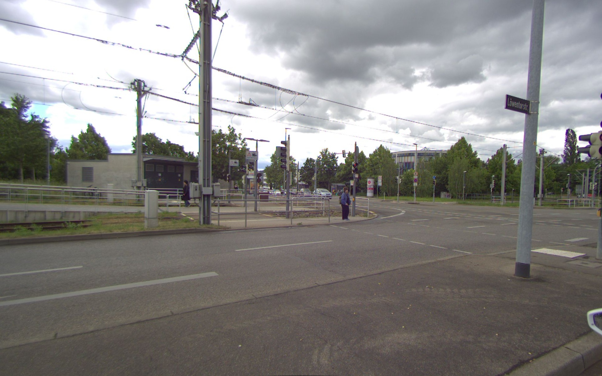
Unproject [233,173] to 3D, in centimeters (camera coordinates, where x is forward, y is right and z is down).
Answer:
(3269, -739, -170)

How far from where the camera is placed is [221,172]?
33616 millimetres

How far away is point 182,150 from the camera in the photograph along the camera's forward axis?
60775mm

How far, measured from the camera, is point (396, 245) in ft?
26.8

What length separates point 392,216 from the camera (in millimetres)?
16107

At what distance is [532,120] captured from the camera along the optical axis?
487cm

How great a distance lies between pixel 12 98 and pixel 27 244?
2547 centimetres

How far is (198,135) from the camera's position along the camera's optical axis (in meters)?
11.1

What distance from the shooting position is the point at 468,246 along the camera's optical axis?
8133 mm

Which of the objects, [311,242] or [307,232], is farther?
[307,232]

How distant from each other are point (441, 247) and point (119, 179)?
2766 centimetres

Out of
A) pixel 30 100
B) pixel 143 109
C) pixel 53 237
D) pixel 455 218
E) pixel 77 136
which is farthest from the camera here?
pixel 77 136

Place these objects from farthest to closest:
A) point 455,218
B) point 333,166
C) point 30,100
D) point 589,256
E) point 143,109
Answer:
point 333,166 > point 30,100 > point 143,109 > point 455,218 > point 589,256

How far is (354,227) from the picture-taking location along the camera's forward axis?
11.5 meters

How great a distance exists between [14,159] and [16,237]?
81.1 feet

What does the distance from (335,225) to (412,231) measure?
111 inches

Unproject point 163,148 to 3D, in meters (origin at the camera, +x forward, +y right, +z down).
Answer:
(51.06, -23.19, -6.66)

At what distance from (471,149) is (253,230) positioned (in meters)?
67.7

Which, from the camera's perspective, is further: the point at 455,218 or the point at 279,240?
the point at 455,218

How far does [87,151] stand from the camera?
40008mm

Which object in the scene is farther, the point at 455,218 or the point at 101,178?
the point at 101,178

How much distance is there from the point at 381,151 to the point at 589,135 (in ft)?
184

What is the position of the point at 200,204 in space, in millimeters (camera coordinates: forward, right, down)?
(11100, -3702, 491)
